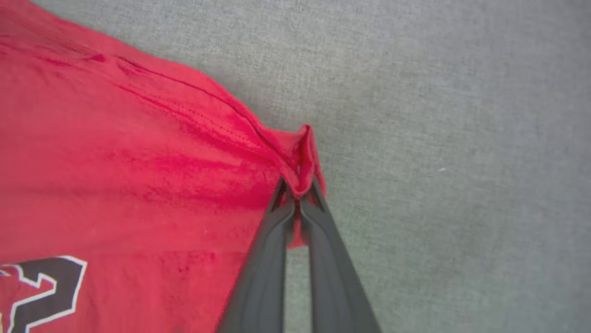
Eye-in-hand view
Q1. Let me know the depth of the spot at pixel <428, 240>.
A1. 0.138 m.

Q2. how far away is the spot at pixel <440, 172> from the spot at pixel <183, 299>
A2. 0.174 m.

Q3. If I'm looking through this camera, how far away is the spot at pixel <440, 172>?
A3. 0.139 m.

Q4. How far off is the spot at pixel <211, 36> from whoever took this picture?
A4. 0.137 m.

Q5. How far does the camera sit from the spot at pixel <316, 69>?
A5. 0.138 m.

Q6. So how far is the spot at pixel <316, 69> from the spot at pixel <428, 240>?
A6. 0.126 m.

